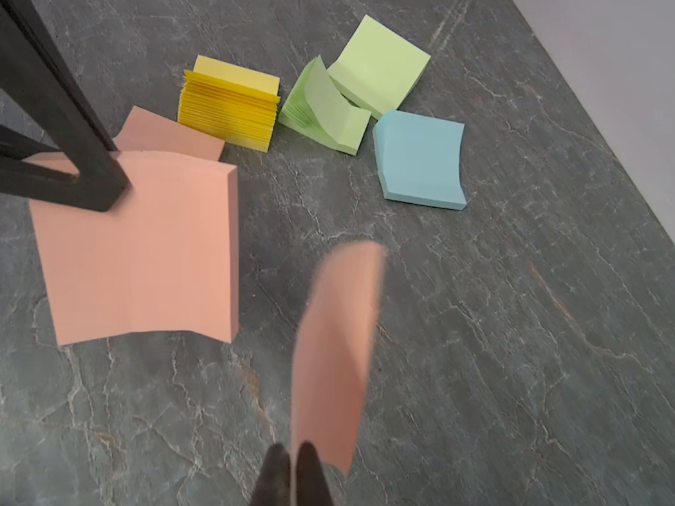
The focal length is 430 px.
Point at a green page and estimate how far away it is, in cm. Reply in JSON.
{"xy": [374, 72], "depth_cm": 42.1}
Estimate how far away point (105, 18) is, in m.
0.39
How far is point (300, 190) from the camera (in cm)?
35.7
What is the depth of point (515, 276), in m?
0.37
